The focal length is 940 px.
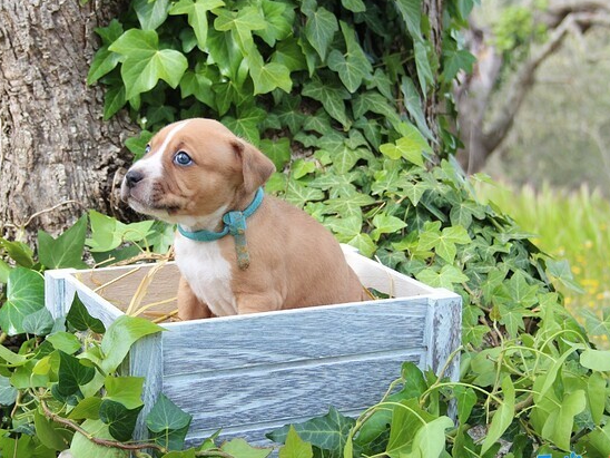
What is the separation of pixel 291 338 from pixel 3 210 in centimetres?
148

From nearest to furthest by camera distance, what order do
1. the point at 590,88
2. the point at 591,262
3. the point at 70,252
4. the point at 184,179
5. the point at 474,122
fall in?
the point at 184,179
the point at 70,252
the point at 591,262
the point at 474,122
the point at 590,88

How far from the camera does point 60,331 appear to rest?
2365mm

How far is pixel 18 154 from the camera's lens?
10.7 feet

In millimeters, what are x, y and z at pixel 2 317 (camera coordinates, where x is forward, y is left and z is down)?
(2600, 846, 247)

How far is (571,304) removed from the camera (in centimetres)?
560

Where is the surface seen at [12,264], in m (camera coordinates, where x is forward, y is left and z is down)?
(3.18, 1.00, 0.12)

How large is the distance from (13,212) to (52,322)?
931 mm

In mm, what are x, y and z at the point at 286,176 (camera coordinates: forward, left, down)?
(3467, 68, -194)

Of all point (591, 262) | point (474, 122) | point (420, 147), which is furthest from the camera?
point (474, 122)

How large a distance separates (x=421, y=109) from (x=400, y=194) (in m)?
0.60

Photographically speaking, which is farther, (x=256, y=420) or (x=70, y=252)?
(x=70, y=252)

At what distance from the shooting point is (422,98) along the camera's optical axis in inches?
152

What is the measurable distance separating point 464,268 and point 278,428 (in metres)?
1.12

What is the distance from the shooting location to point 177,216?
7.46 feet

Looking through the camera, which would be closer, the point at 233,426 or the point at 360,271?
the point at 233,426

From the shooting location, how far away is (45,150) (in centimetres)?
327

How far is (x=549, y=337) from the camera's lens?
2495mm

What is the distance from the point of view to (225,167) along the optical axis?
2.27 m

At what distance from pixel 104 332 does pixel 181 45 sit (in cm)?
140

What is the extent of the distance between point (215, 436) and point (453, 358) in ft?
2.22

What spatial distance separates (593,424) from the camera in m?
2.38

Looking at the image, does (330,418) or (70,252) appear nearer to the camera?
(330,418)
